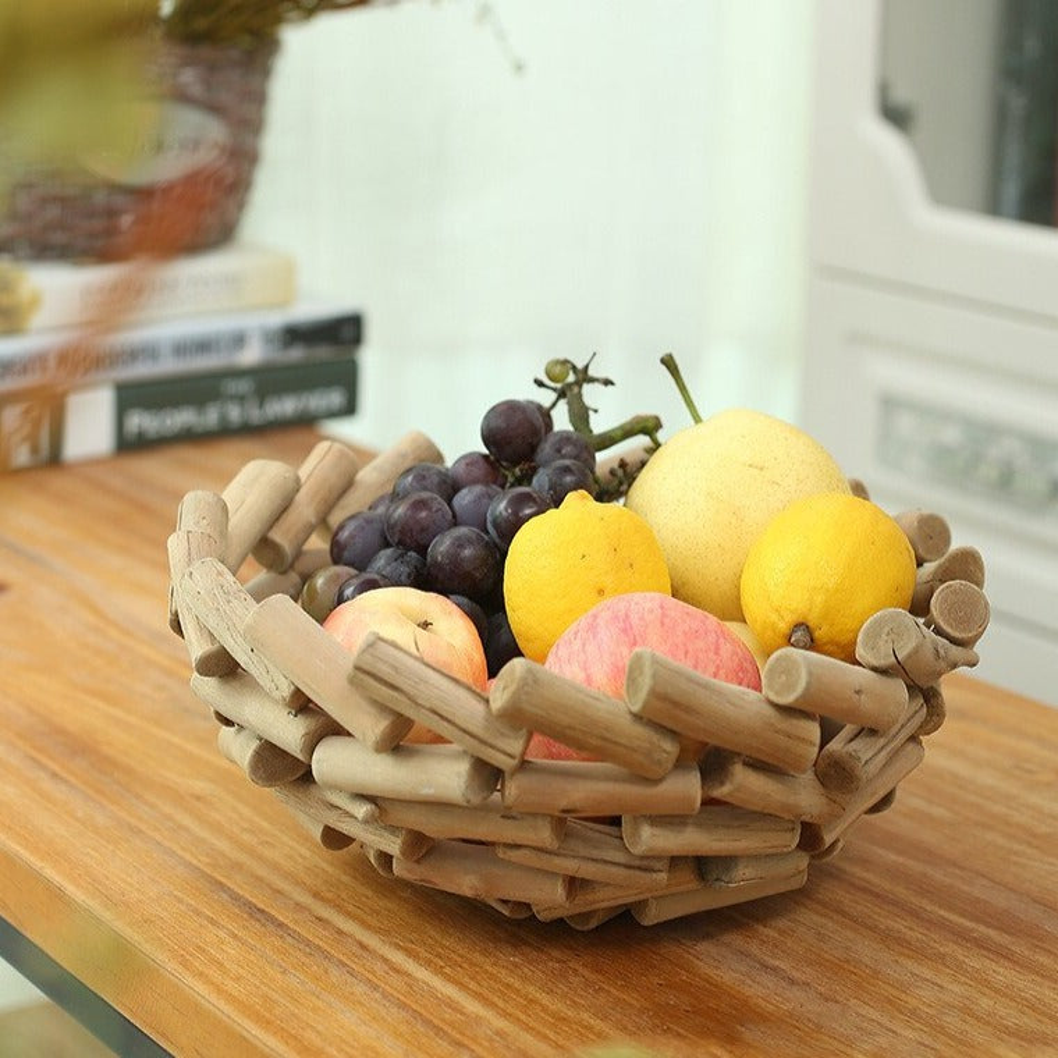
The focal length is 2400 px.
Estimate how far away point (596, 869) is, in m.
0.824
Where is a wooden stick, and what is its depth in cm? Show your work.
Pixel: (720, 712)
Edge pixels: (625, 675), (817, 752)
Span in pixels = sqrt((817 - 625)**2 + (752 - 675)**2) = 207 px
Actual span ~ 6.8 cm
Depth = focal length * actual span / span in pixels = 2400 * 6.8 / 207 = 78.8 cm
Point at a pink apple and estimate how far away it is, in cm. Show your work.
Pixel: (649, 631)
Edge pixels: (546, 667), (732, 631)
Span in pixels = sqrt((732 - 546)**2 + (667 - 631)**2) = 189 px
Actual span ~ 6.6 cm
Depth = focal length * actual span / span in pixels = 2400 * 6.6 / 189 = 83.8 cm
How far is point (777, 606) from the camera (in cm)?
87.6
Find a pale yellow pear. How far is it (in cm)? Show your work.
Pixel: (725, 497)
Edge pixels: (670, 572), (787, 422)
Span in pixels = sqrt((787 - 670)**2 + (572 - 422)**2) = 190 px
Actual span ~ 7.7 cm
Depth = focal length * actual span / span in pixels = 2400 * 7.7 / 190 = 97.3 cm
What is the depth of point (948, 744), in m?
1.102
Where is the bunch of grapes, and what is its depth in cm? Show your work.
Pixel: (461, 519)
Edge pixels: (319, 617), (583, 436)
Span in pixels = sqrt((583 - 319)**2 + (617 - 436)**2) = 320 px
Actual span ~ 12.7 cm
Depth = focal length * actual span / span in pixels = 2400 * 12.7 / 320 = 95.2 cm
